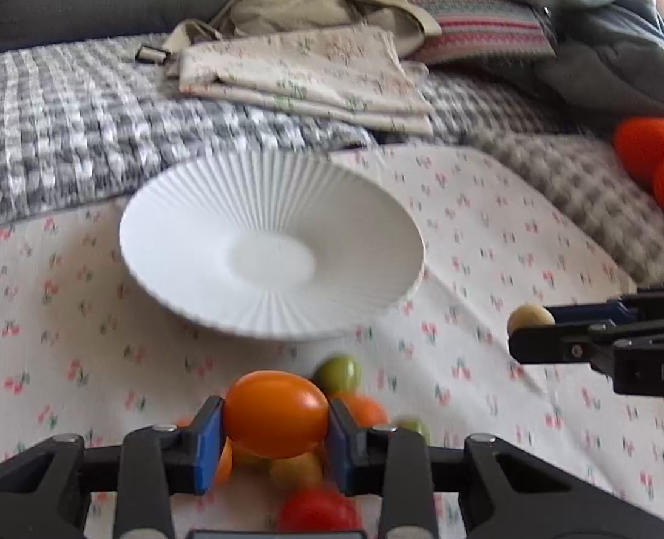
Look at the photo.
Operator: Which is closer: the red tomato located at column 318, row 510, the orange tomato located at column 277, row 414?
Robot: orange tomato
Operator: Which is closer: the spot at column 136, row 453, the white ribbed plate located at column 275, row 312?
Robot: spot at column 136, row 453
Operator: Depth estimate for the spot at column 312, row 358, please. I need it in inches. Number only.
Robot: 11.0
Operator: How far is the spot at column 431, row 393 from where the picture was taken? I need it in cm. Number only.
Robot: 27.1
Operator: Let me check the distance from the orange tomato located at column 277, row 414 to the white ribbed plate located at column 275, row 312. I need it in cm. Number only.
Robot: 14.5
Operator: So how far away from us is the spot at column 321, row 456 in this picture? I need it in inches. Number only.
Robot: 8.3
